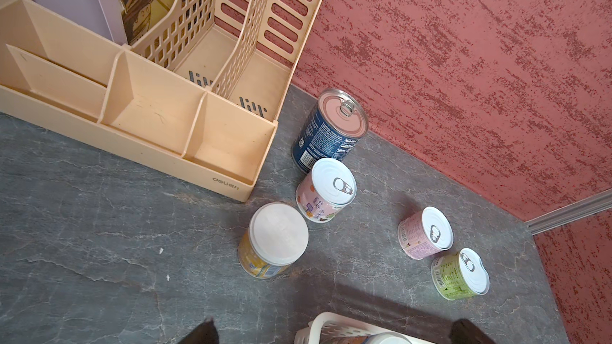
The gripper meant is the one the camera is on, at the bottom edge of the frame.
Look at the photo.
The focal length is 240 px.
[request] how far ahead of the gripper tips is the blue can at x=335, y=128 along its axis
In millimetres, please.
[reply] 274 millimetres
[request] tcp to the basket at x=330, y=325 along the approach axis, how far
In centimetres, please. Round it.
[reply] 10 centimetres
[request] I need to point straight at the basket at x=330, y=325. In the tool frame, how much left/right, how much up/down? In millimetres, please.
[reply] 3 millimetres left / 126 millimetres down
